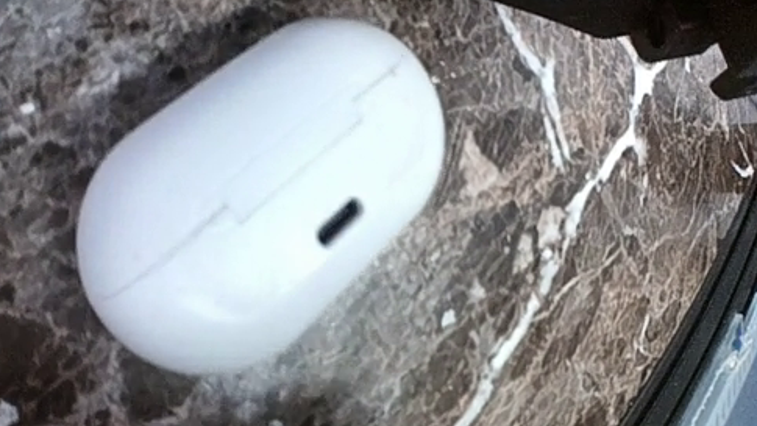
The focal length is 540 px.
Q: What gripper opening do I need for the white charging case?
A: Approximately 37 mm.
